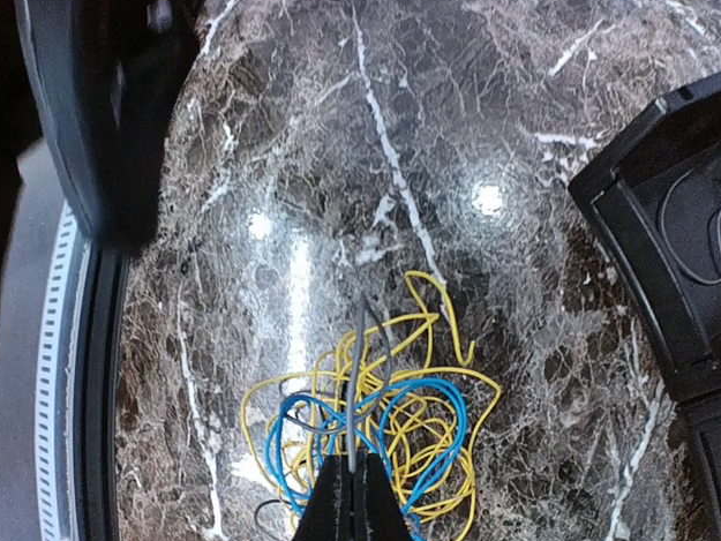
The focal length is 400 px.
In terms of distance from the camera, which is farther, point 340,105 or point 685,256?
point 340,105

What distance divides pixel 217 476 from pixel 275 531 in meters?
0.05

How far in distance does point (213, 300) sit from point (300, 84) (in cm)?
17.0

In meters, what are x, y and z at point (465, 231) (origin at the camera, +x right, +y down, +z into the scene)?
(0.058, -0.022, 0.213)

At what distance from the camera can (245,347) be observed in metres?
0.23

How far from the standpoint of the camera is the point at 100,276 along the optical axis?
0.928 feet

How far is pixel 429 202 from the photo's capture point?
0.22 meters

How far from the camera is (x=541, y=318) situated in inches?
7.48

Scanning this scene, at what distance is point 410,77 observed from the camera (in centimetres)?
25.0

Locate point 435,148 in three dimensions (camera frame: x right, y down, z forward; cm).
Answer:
(4.6, -7.4, 23.1)

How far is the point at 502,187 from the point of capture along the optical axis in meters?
0.21

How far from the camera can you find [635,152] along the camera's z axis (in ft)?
0.47

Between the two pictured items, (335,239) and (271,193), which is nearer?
(335,239)

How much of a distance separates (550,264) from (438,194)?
0.246ft

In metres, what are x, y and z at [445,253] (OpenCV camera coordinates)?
(0.047, -0.009, 0.213)

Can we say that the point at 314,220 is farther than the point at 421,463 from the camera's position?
Yes

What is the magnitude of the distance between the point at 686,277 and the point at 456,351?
0.14 metres

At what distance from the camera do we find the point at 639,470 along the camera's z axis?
0.503 feet

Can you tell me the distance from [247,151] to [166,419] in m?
0.20

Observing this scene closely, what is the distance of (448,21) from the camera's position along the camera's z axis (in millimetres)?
256

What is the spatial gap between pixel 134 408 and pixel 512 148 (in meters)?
0.31
